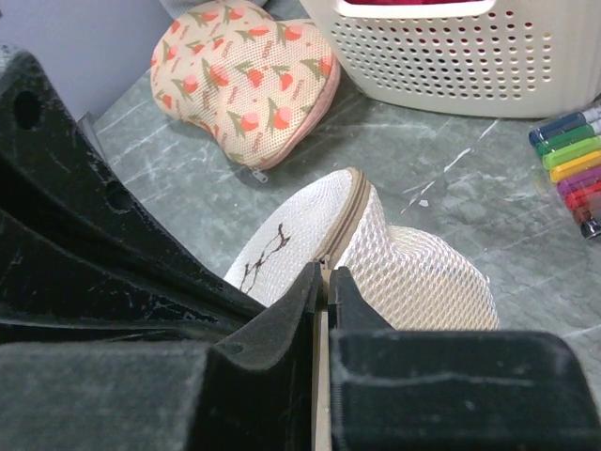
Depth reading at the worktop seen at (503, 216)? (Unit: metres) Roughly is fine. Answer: 0.31 m.
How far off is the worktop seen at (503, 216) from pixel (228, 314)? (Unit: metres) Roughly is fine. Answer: 0.25 m.
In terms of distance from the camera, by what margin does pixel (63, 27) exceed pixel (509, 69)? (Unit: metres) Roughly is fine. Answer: 0.33 m.
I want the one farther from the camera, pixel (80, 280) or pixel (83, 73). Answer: Pixel (83, 73).
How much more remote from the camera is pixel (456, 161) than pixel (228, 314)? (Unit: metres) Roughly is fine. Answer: 0.20 m.
